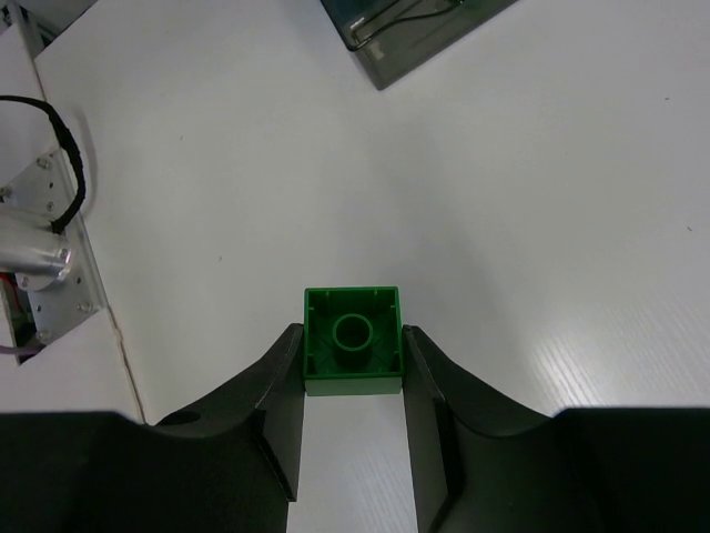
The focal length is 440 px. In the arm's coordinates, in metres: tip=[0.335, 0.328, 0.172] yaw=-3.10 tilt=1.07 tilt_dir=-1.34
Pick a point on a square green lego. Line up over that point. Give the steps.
Square green lego: pixel (353, 322)
Spot straight below the gripper: (354, 335)
Error right in the image ≈ 0.001 m
Error up in the image ≈ 0.004 m
Image right, in the arm's axes = (cos(yaw), sin(yaw)) = (cos(-3.10), sin(-3.10)) = (-0.999, -0.042)
Image up, in the arm's axes = (-sin(yaw), cos(yaw)) = (0.042, -0.999)
Move = error right × image right + error up × image up = 0.001 × (-0.999, -0.042) + 0.004 × (0.042, -0.999) = (-0.001, -0.004) m
Goal = tip + move = (0.335, 0.328) + (-0.001, -0.004) = (0.334, 0.324) m
Length of the move = √((-0.001)² + (-0.004)²) = 0.004 m
Lined up to begin with (within 0.02 m)? 0.004 < 0.02, so yes
